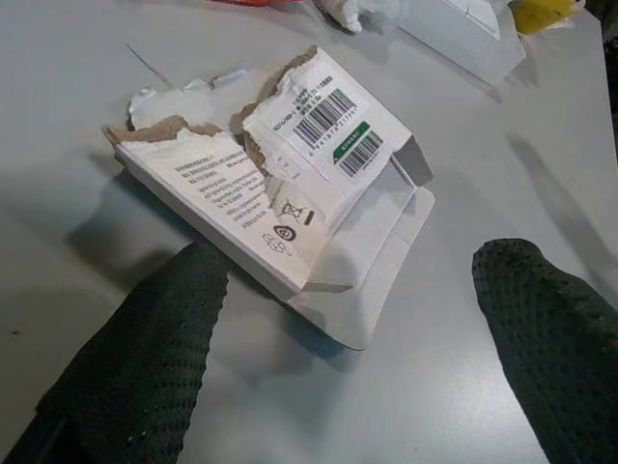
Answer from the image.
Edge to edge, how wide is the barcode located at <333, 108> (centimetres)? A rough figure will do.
1 centimetre wide.

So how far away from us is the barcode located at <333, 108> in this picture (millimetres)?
The barcode located at <333, 108> sits about 167 millimetres away.

